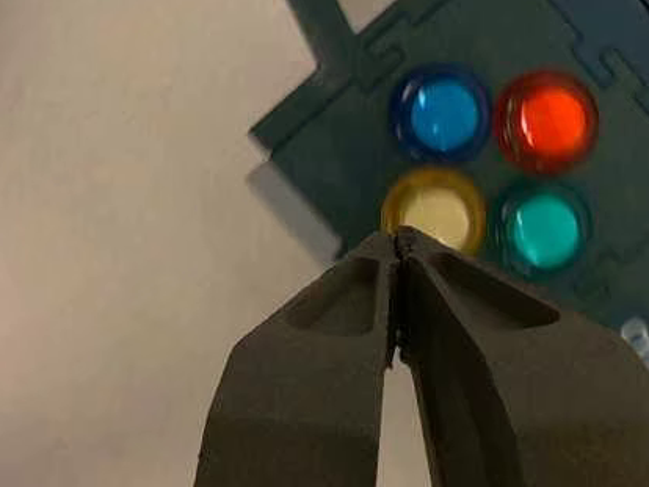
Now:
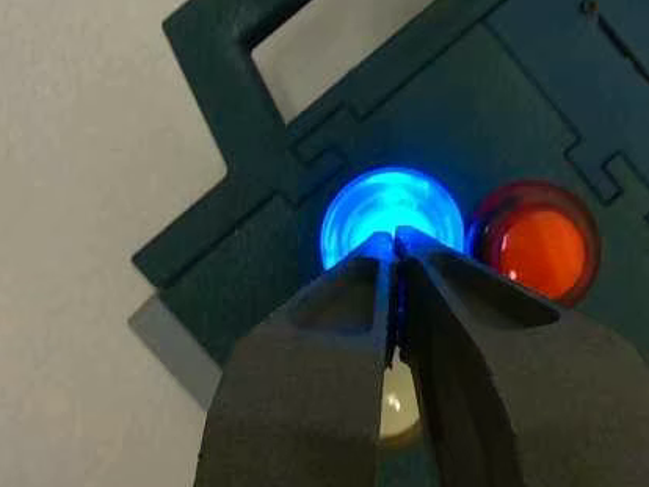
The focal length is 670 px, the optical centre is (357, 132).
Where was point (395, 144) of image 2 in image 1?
[442, 44]
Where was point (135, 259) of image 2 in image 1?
[251, 132]
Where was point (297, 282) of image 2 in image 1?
[370, 147]
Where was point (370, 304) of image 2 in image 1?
on the gripper
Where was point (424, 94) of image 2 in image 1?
[461, 6]
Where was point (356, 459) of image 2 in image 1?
on the gripper
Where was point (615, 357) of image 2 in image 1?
on the gripper
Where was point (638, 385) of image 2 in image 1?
on the gripper
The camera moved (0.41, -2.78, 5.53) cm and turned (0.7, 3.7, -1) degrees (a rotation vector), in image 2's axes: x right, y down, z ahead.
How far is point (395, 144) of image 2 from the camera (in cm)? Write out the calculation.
Match in image 1: (442, 44)
Lens distortion: small
Corrected for the turn = (442, 44) rotated by (-0.7, -3.7, 1) degrees = (400, 54)
Disparity in y = 54 - 144 = -90 px
Pixels from centre = 54 - 132 = -78 px
Depth = (focal length * move down - pixels from centre * move ahead) / disparity = (670 * (-2.78) - (-78) * 5.53) / (-90) = (-1862.6 - (-431.34)) / (-90) = -1431.26 / (-90) = 15.9 cm
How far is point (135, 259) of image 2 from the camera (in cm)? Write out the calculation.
Match in image 1: (251, 132)
Lens distortion: small
Corrected for the turn = (251, 132) rotated by (-0.7, -3.7, 1) degrees = (206, 138)
Disparity in y = 138 - 259 = -121 px
Pixels from centre = 138 - 132 = 6 px
Depth = (focal length * move down - pixels from centre * move ahead) / disparity = (670 * (-2.78) - 6 * 5.53) / (-121) = (-1862.6 - 33.18) / (-121) = -1895.78 / (-121) = 15.7 cm
